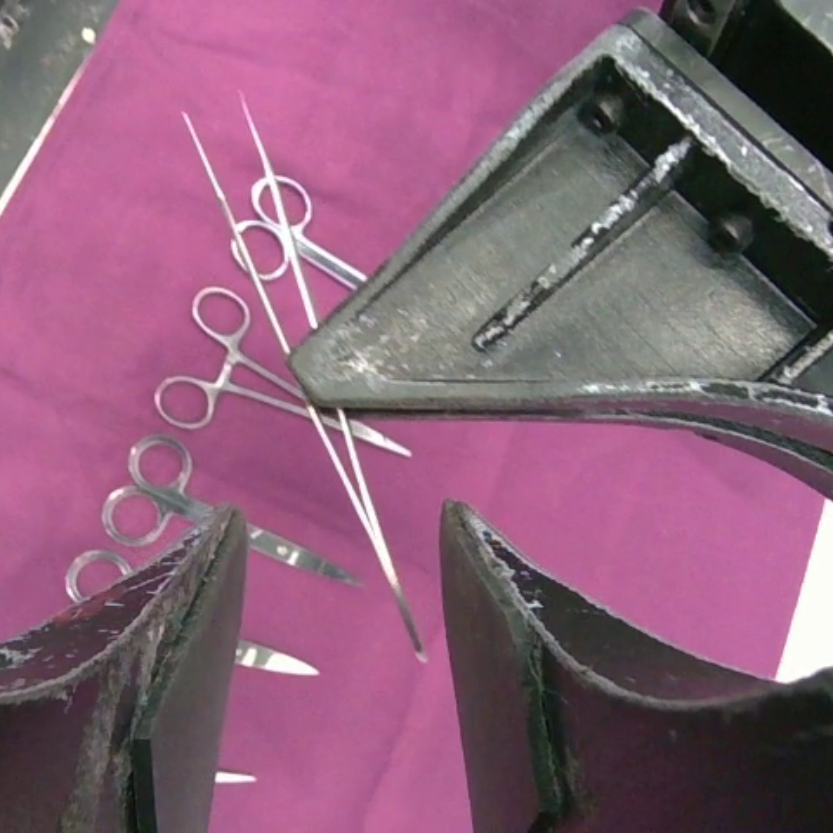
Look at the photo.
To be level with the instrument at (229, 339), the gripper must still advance 7.3 in.
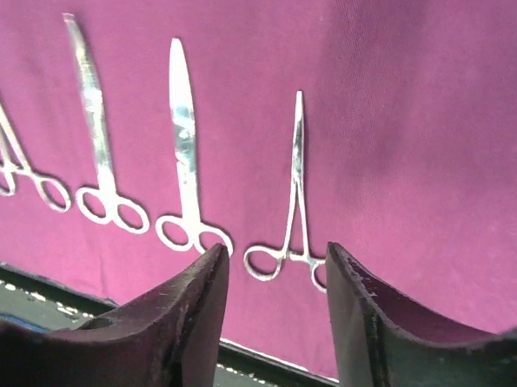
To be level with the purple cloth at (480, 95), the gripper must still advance 1.7 in.
